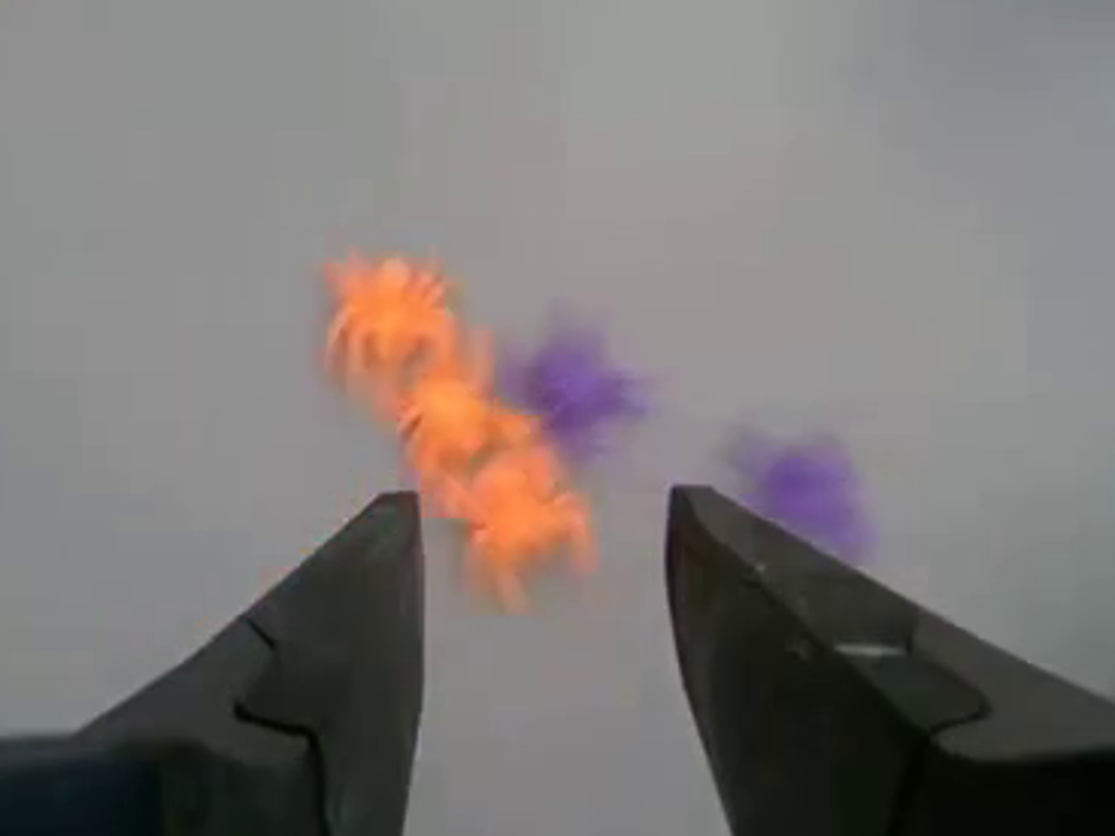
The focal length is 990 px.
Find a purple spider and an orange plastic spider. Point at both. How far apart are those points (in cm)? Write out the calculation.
Purple spider: pixel (804, 492), depth ≈ 19.7 cm
Orange plastic spider: pixel (522, 516), depth ≈ 18.0 cm
Offset across the image ≈ 5.8 cm
Depth offset = 19.7 - 18.0 = 1.7 cm
Straight-line distance = √(offset across the image² + depth offset²) = √(5.8² + 1.7²) = 6.0 cm
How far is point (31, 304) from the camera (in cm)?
18.1
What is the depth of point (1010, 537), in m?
0.202
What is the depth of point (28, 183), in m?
0.194
